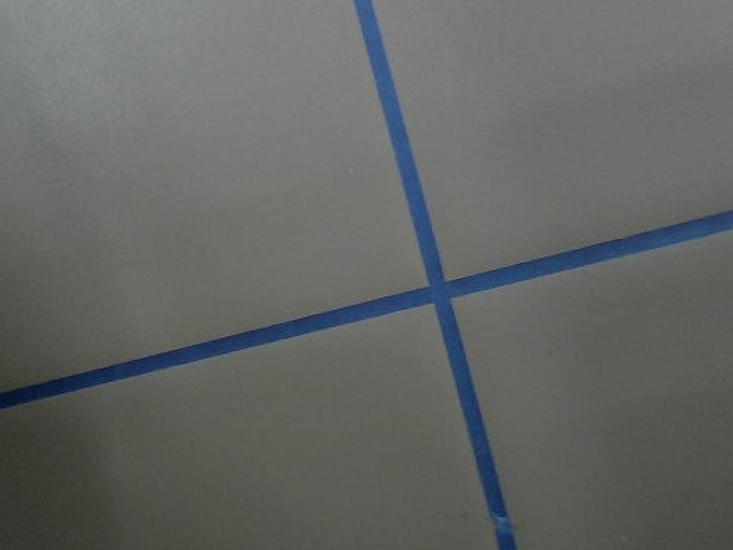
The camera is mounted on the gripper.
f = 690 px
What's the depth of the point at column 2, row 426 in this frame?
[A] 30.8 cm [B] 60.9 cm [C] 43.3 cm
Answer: [C]
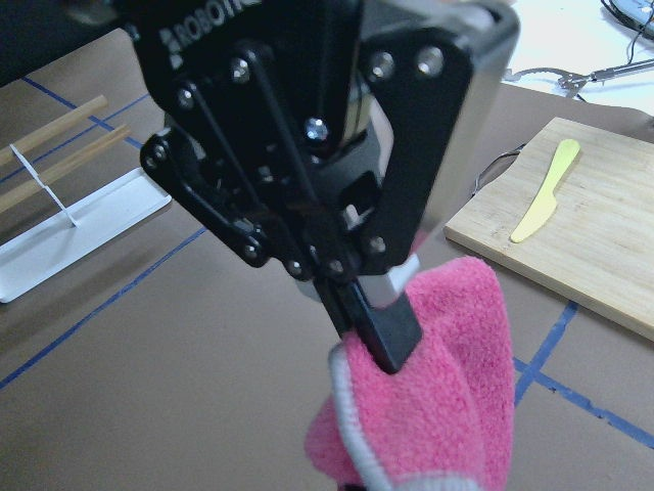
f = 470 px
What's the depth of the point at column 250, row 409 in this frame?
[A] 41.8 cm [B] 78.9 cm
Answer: [A]
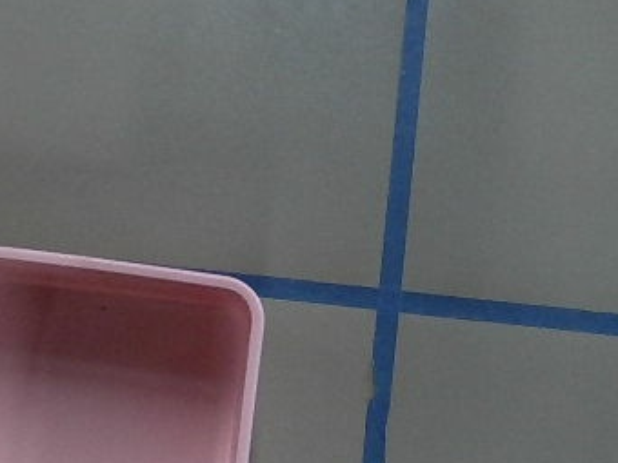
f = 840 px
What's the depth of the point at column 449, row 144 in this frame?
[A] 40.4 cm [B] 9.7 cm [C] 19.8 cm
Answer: [A]
